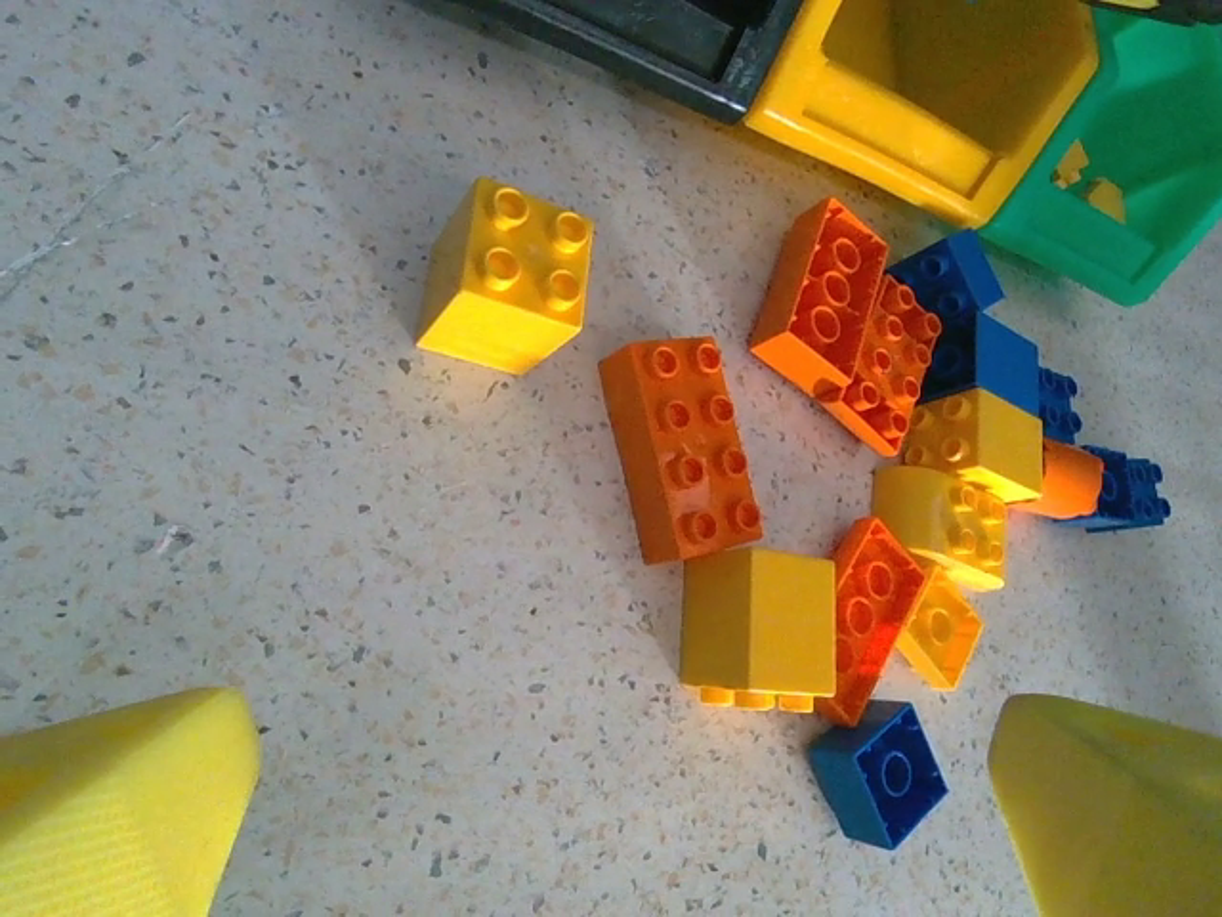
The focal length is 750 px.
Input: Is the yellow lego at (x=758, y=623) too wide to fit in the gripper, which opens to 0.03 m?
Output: Yes
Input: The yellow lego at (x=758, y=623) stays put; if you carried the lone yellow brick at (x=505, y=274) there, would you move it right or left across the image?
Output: Right
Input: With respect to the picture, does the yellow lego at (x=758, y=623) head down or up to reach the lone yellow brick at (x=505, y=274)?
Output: Up
